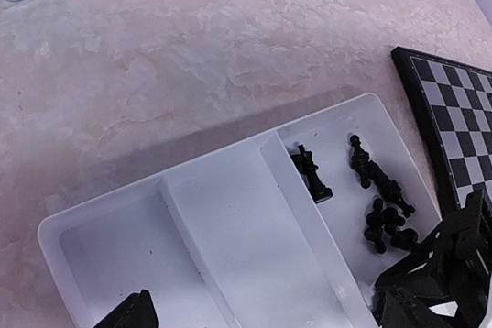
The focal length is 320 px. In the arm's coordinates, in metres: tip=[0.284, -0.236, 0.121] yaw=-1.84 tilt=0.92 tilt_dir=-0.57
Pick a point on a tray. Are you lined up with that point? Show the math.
Tray: pixel (116, 269)
Going straight down, the gripper lands at: (203, 296)
Gap right in the picture ~ -0.056 m
Gap up in the picture ~ 0.014 m
Picture right, in the arm's axes = (cos(yaw), sin(yaw)) = (cos(-1.84), sin(-1.84)) = (-0.266, -0.964)
Picture up, in the arm's axes = (-sin(yaw), cos(yaw)) = (0.964, -0.266)
Move = gap right * picture right + gap up * picture up = -0.056 * (-0.266, -0.964) + 0.014 * (0.964, -0.266) = (0.028, 0.050) m
Target = tip + move = (0.284, -0.236) + (0.028, 0.050) = (0.312, -0.186) m
Distance to move = sqrt(0.028**2 + 0.050**2) = 0.057 m
Lined up (within 0.02 m)? 0.057 >= 0.02, so no
